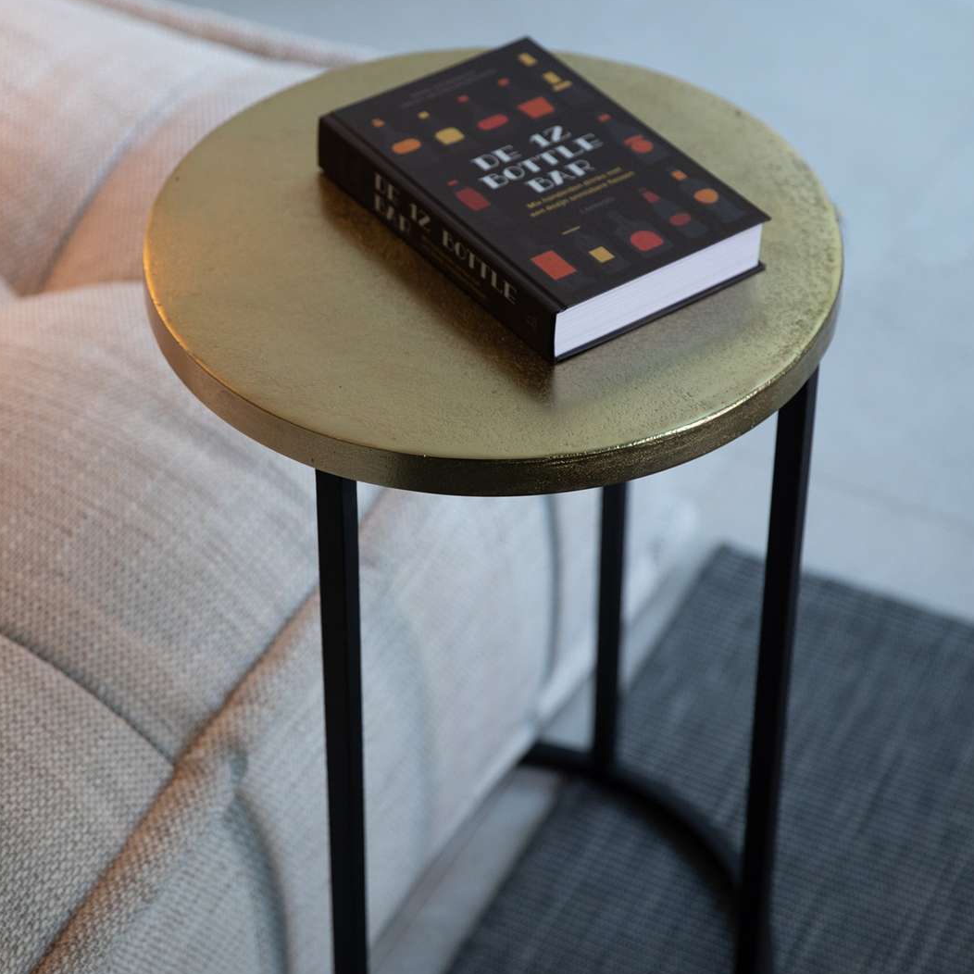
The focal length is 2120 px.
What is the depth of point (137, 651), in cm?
119.6
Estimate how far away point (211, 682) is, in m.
1.218
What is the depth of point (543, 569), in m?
1.507
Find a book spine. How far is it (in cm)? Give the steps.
Pixel: (435, 237)
Endpoints: (318, 135), (553, 355)
Size in the image = √((553 − 318)² + (355 − 135)²) = 322 px
Actual size ≈ 16.5 cm
Depth = focal length × actual size ÷ size in the image = 2120 × 16.5 ÷ 322 = 108.6 cm
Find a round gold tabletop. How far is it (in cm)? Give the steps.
Pixel: (428, 345)
Endpoints: (150, 295), (828, 329)
Size in the image = √((828 − 150)² + (329 − 295)²) = 679 px
Actual size ≈ 33.7 cm
Depth = focal length × actual size ÷ size in the image = 2120 × 33.7 ÷ 679 = 105.2 cm
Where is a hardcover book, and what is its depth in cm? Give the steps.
Pixel: (542, 197)
Endpoints: (329, 114), (755, 270)
Size in the image = √((755 − 329)² + (270 − 114)²) = 454 px
Actual size ≈ 23.3 cm
Depth = focal length × actual size ÷ size in the image = 2120 × 23.3 ÷ 454 = 108.8 cm
